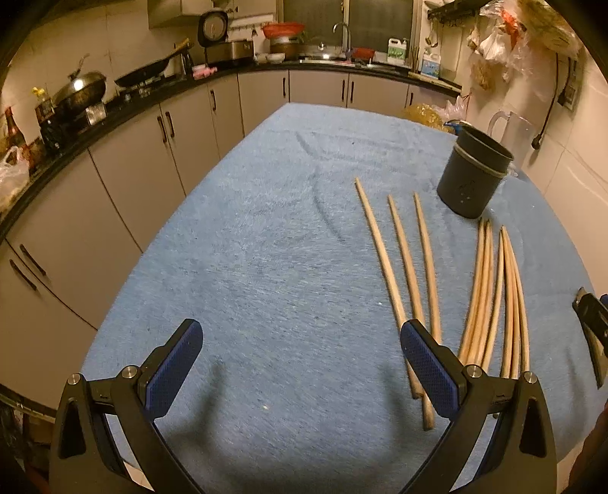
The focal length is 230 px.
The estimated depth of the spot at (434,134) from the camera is 44.0 cm.
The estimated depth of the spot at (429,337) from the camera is 8.6 cm.
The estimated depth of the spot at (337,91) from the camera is 115.8 cm.
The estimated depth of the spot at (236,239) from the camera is 20.7 cm.
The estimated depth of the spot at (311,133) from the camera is 37.6 cm.
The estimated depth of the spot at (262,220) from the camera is 22.4 cm.
